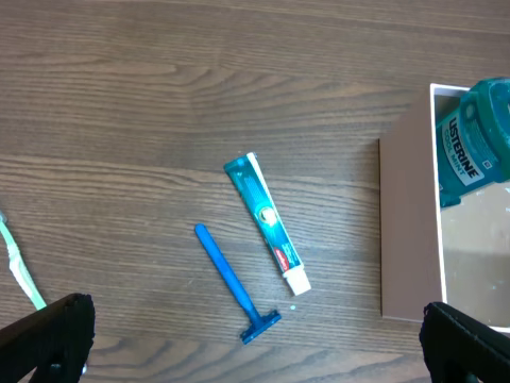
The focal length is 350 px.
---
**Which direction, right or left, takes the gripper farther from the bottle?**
left

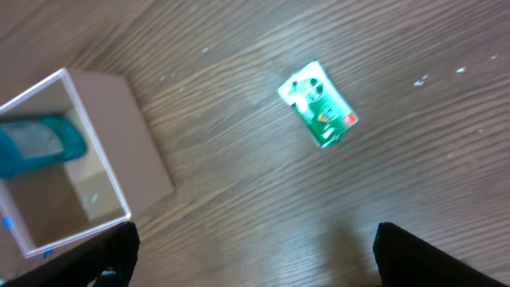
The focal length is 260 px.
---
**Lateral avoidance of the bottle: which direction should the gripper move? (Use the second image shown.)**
right

